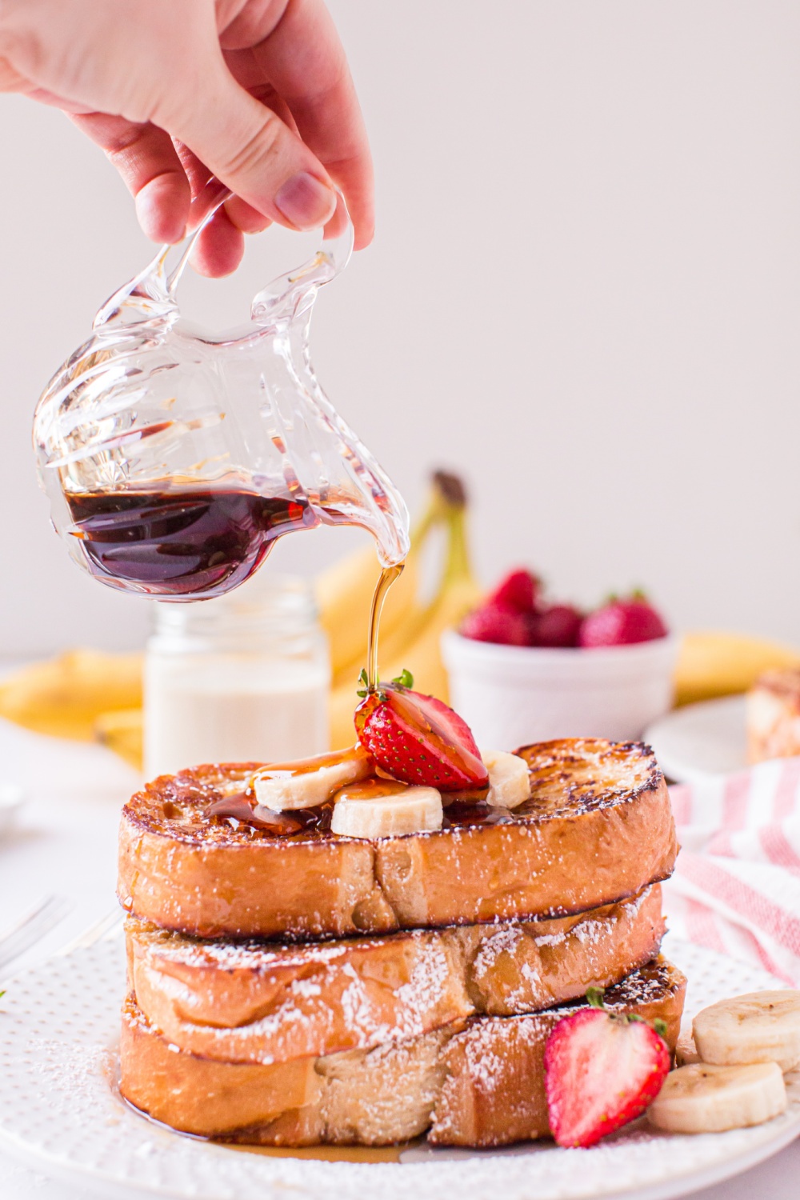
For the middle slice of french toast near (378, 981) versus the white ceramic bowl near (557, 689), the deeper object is the white ceramic bowl.
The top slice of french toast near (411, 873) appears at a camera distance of 400 mm.
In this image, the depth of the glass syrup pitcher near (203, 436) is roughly 409 mm.
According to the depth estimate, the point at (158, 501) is 409 mm from the camera.
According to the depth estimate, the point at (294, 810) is 422 mm from the camera.
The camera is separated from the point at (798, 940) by 482 mm.
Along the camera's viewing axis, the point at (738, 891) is 506 mm out.
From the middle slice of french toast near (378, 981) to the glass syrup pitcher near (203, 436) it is 125 mm.
